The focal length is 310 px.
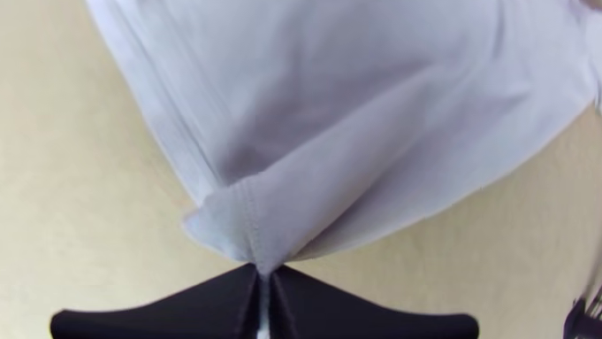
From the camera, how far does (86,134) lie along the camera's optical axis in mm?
149

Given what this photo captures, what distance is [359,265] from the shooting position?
0.555ft

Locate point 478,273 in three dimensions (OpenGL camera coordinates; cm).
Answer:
(13.1, -7.1, -18.4)

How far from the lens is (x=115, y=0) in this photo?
161 millimetres

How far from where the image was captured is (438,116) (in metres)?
0.186

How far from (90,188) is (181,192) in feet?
0.189

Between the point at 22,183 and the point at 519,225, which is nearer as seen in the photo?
the point at 22,183

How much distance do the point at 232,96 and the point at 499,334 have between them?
0.268 m

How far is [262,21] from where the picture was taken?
17.5 centimetres

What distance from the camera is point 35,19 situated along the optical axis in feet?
0.483

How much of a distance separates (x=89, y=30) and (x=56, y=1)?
58 mm

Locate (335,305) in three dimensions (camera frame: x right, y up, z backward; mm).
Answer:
(8, -29, -60)

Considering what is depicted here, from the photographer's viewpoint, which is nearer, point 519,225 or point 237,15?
point 237,15

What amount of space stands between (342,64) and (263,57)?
48 mm

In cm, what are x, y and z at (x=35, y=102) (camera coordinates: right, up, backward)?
(-17.5, 5.0, -14.4)

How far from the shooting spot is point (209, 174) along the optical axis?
0.159 metres

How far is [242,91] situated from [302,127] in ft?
0.130

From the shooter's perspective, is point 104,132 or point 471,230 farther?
point 471,230

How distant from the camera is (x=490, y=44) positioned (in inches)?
7.87

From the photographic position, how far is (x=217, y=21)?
0.561 ft

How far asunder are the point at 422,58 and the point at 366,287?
15.3 centimetres
